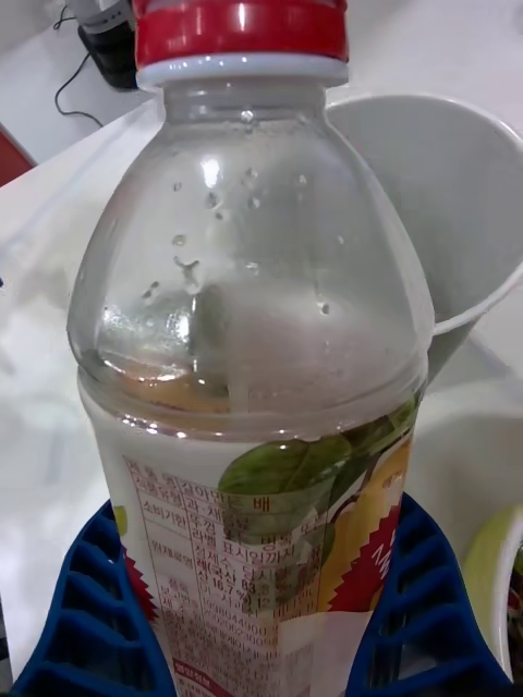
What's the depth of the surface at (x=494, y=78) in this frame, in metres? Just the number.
0.584
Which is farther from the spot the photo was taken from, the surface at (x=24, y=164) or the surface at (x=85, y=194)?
surface at (x=24, y=164)
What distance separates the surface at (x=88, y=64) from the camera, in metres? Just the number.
2.333
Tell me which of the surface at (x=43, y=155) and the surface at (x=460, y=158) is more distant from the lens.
surface at (x=43, y=155)
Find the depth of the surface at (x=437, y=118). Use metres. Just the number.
0.310
